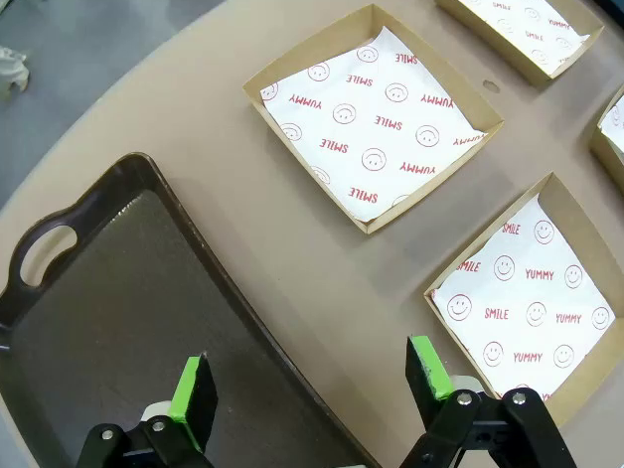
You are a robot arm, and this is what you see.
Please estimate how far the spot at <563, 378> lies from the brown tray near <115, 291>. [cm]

Approximately 35.9 centimetres

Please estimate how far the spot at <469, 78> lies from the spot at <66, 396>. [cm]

Approximately 44.8 centimetres

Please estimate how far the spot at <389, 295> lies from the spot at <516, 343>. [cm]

Approximately 10.2 centimetres

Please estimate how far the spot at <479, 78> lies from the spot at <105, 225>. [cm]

Approximately 33.5 centimetres

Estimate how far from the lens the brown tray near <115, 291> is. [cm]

Approximately 25.7 centimetres

